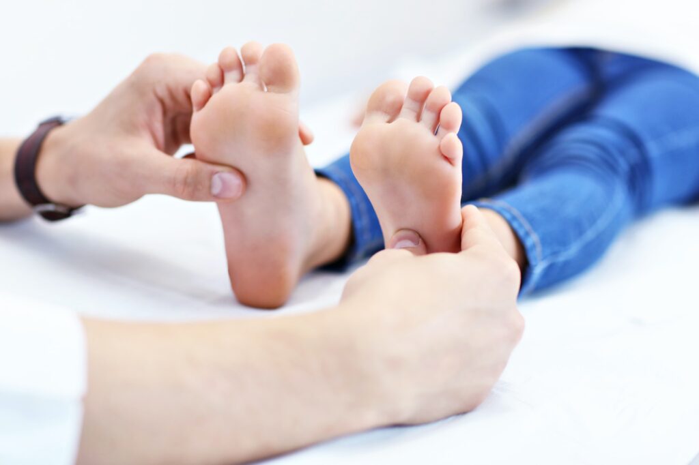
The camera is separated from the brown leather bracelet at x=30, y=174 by 72.8 cm.
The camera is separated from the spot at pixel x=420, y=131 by 59.7 cm.
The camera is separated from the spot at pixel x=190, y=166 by 65.5 cm.
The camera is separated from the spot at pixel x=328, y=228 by 69.4 cm.
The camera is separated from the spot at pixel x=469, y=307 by 53.1 cm.
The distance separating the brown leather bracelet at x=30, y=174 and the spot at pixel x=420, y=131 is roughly 28.1 cm.
